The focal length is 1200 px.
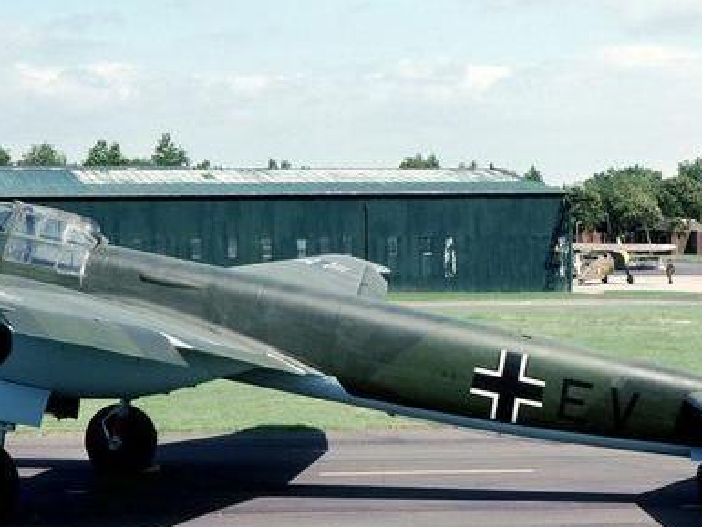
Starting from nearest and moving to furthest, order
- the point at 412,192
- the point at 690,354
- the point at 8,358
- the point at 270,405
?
1. the point at 8,358
2. the point at 270,405
3. the point at 690,354
4. the point at 412,192

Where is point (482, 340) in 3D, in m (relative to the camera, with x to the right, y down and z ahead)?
(1.71, 1.00, 15.61)

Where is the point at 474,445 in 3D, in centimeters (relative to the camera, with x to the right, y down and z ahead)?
(206, 303, 1996)

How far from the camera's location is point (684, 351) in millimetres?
34821

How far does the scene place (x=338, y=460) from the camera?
739 inches

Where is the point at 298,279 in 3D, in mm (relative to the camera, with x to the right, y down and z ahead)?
(-880, 273, 19974)

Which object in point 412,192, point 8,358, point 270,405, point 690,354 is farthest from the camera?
point 412,192

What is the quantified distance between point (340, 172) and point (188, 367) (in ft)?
211

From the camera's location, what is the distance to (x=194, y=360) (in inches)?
585

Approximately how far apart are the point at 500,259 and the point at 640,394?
53421 millimetres

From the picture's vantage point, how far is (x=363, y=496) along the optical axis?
1624cm

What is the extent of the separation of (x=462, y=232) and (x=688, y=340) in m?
30.6

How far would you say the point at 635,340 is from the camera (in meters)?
38.2

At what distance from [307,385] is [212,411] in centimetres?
829

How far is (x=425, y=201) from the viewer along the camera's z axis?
223ft

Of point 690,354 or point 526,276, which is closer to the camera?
point 690,354

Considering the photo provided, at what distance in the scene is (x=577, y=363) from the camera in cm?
1531

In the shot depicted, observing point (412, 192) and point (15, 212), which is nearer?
point (15, 212)

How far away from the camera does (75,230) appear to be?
17.0 meters

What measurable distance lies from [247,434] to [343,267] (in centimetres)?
352

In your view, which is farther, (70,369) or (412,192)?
(412,192)

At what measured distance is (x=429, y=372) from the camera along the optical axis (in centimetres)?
1566

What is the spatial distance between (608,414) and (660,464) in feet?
12.3
